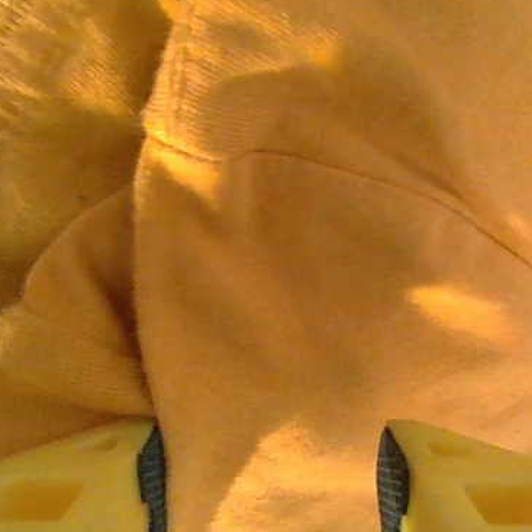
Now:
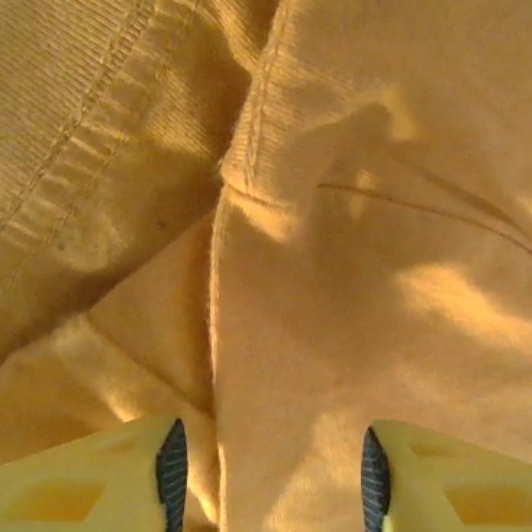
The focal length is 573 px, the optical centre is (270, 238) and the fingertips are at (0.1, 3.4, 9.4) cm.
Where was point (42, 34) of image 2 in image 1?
out of view
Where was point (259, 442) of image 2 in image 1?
[200, 446]
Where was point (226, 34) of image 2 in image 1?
out of view
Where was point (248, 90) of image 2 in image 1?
[170, 27]
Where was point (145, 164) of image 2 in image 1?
[60, 127]
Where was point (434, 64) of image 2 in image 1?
[378, 16]
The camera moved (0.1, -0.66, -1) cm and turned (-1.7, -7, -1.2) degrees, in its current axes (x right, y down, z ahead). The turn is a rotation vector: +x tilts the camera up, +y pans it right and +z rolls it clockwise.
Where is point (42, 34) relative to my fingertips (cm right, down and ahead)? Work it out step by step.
Match in image 1: out of view, so can't triangulate
Depth by eye ≈ 8.4 cm
Right of the camera = (x - centre x) * depth / focal length = (42 - 270) * 8.4 / 573 = -3.3 cm
Down from the camera = (y - centre y) * depth / focal length = (34 - 238) * 8.4 / 573 = -3.0 cm
Offset = (right, down, depth) - fingertips = (-3.3, -3.0, 8.4) - (0.1, 3.4, 9.4) = (-3.4, -6.4, -1.0) cm
Between the fingers? no
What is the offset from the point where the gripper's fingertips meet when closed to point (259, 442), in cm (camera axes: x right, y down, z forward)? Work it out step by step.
Match in image 1: (200, 446)
Lens distortion: small
With the camera's turn undone = (200, 446) rotated by (1.7, 7, 1.2) degrees = (267, 425)
Disparity in y = 425 - 442 = -17 px
Pixels from centre = 425 - 238 = 187 px
Depth = (focal length * move down - pixels from centre * move ahead) / disparity = (573 * (-0.66) - 187 * (-1)) / (-17) = (-378.18 - (-187)) / (-17) = -191.18 / (-17) = 11.2 cm
Right of the camera = (x - centre x) * depth / focal length = (259 - 270) * 11.2 / 573 = -0.2 cm
Down from the camera = (y - centre y) * depth / focal length = (442 - 238) * 11.2 / 573 = 4.0 cm
Offset = (right, down, depth) - fingertips = (-0.2, 4.0, 11.2) - (0.1, 3.4, 9.4) = (-0.3, 0.6, 1.8) cm
Between the fingers? maybe
